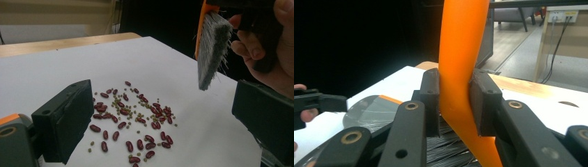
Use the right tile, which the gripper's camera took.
I'd like the distance from the camera to the brush at <459, 69>.
1. 146mm 2. 61mm 3. 227mm 4. 94mm
-> 4. 94mm
How far does the point at <520, 34> lie from the point of view of this shot?
1. 10253mm 2. 5534mm 3. 18996mm 4. 2987mm
-> 4. 2987mm
camera to the point at <526, 43> distance pls
1. 4933mm 2. 2540mm 3. 1308mm
-> 2. 2540mm
does the point at <534, 49> exceed 3000mm in distance from the camera
1. No 2. Yes
-> 1. No
I want to know how far the point at <581, 97> is from the camera.
1. 207mm 2. 392mm 3. 109mm
-> 2. 392mm
